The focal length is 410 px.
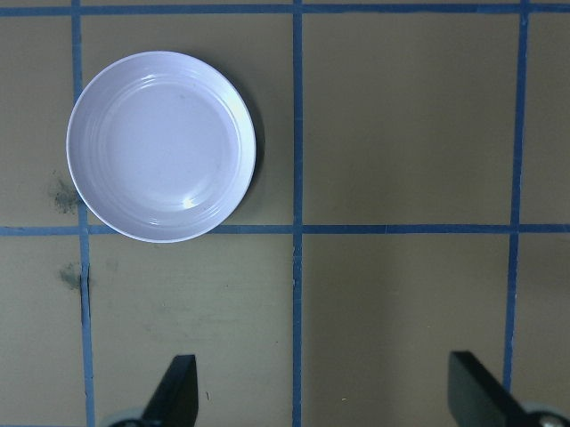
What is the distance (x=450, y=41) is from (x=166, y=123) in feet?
1.046

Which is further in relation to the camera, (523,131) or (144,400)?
(144,400)

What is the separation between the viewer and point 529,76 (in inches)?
17.43

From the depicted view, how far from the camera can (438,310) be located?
463 mm

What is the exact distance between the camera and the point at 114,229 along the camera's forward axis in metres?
0.434

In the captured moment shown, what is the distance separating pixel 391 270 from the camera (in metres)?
0.461

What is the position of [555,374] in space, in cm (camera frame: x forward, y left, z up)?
(46.7, -30.3, -18.8)

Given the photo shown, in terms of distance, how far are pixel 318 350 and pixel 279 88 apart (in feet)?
0.970

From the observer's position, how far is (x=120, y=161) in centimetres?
45.2

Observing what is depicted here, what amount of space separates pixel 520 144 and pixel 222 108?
0.327 metres

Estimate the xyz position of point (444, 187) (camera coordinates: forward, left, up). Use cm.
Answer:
(45.3, -17.0, 2.6)

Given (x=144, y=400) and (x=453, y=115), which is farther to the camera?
(x=144, y=400)

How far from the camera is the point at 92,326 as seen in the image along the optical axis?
0.470 metres

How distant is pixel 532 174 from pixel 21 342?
23.89 inches

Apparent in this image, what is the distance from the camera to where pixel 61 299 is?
468mm

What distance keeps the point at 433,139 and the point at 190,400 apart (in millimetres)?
393

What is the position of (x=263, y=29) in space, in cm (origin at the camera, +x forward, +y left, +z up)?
(44.3, 2.9, 19.5)

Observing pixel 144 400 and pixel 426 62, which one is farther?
pixel 144 400

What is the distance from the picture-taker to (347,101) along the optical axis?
0.447m

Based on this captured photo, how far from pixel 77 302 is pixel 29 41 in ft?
0.965

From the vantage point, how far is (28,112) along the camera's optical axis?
452 millimetres
